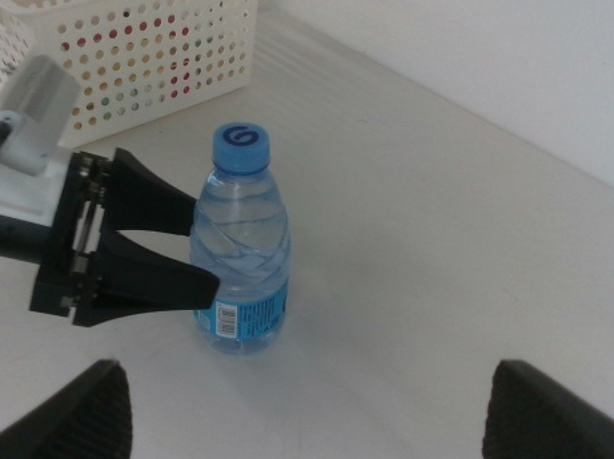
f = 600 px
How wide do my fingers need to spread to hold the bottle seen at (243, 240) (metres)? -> I'd say 0.059 metres.
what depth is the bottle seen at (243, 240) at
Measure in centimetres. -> About 34.7 centimetres from the camera.
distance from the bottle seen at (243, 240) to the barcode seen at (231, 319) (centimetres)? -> Looks like 6.4 centimetres.
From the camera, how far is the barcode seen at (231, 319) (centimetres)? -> Estimated at 38.5 centimetres.
